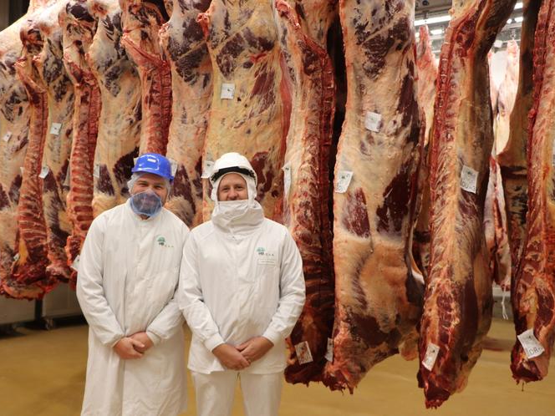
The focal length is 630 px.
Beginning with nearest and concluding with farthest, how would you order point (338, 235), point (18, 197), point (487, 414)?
1. point (338, 235)
2. point (487, 414)
3. point (18, 197)

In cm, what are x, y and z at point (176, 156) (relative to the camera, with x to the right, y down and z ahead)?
(-64, -33, 401)

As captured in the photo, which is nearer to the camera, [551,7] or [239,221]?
[551,7]

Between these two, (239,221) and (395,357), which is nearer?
(239,221)

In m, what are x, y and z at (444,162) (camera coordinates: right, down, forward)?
(0.73, -0.20, 2.75)

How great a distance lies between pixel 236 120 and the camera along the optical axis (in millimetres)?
3625

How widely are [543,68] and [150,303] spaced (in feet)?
6.88

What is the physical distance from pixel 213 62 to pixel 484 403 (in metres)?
3.49

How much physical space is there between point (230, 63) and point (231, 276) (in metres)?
1.36

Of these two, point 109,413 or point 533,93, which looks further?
point 109,413

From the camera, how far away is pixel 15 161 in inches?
239

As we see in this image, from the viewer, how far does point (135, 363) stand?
3.17 m

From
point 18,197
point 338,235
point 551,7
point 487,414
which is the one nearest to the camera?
point 551,7

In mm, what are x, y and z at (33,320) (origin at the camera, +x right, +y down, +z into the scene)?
(-3286, 1516, 8448)

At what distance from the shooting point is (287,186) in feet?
10.6

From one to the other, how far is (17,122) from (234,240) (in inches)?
157

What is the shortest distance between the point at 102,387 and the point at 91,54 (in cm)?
246

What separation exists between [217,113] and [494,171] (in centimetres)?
239

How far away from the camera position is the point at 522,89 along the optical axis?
2818 millimetres

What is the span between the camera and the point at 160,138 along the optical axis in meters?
4.22

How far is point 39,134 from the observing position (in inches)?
225

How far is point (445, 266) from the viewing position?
2672mm

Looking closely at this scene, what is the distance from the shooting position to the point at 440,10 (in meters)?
7.31
